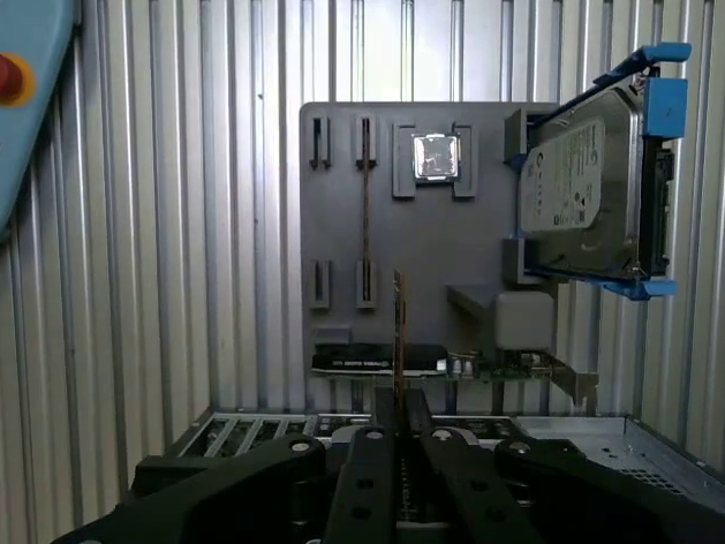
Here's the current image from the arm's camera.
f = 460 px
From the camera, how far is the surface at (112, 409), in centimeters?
37.6 cm from the camera.

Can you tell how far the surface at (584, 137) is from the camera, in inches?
That's 10.0 in.

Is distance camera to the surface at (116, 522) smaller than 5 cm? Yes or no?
no

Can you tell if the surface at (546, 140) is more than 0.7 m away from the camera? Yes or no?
no

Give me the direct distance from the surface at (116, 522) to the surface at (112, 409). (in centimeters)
34.6 cm or so.

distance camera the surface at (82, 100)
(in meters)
Roughly 0.357 m.

